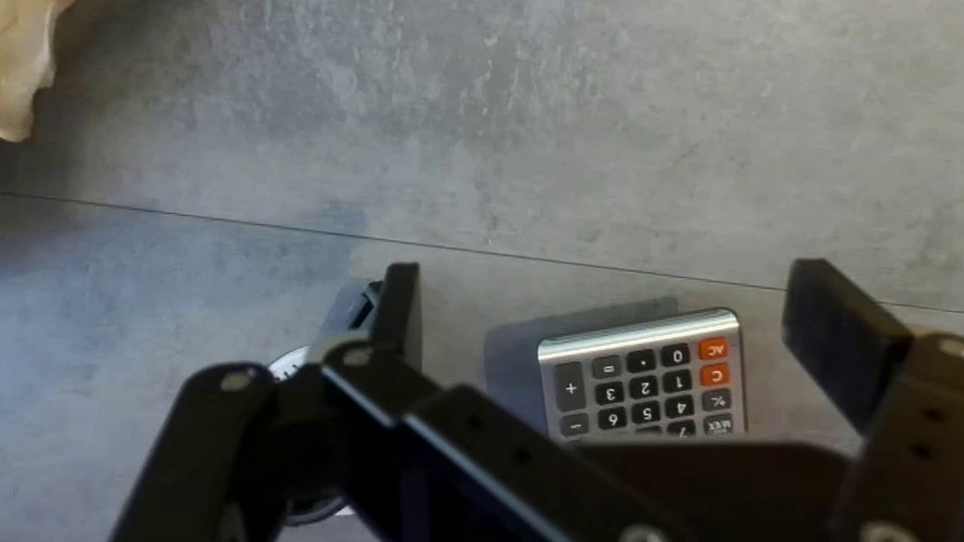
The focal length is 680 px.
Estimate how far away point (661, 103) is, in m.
0.33
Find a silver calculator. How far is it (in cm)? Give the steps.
Pixel: (641, 378)
Opposite edges: (541, 385), (743, 369)
Span in the image = √((743 − 541)² + (385 − 369)²) = 203 px
True span ≈ 9.9 cm
Distance from the camera = focal length × true span ÷ span in the image = 680 × 9.9 ÷ 203 = 33.2 cm
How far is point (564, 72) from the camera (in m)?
0.32
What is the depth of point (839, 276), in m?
0.14
